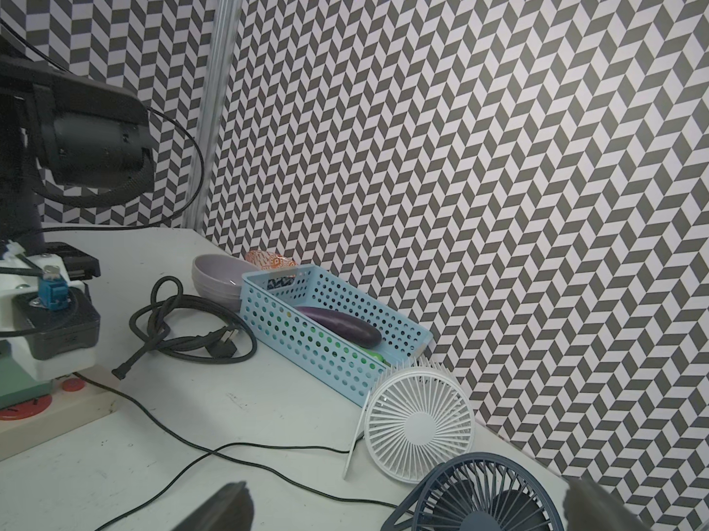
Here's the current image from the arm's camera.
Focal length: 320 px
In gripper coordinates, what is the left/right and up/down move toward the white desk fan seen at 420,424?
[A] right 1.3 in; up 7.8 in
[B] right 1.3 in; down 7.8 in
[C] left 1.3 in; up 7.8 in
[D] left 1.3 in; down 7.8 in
B
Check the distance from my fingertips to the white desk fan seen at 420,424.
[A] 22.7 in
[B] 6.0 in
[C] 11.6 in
C
